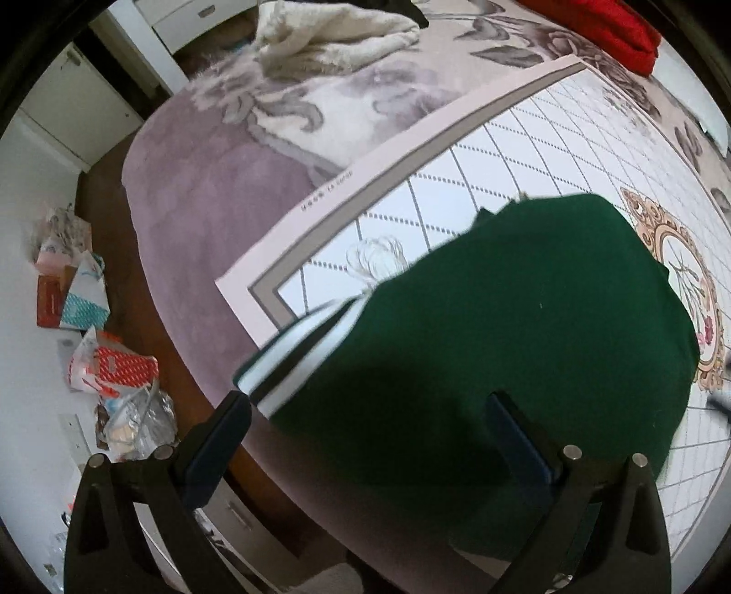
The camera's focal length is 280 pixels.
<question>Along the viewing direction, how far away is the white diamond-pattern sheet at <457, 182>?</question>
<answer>241 millimeters</answer>
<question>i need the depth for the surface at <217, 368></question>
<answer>229 millimeters</answer>
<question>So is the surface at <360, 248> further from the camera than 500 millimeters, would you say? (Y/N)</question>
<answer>N</answer>
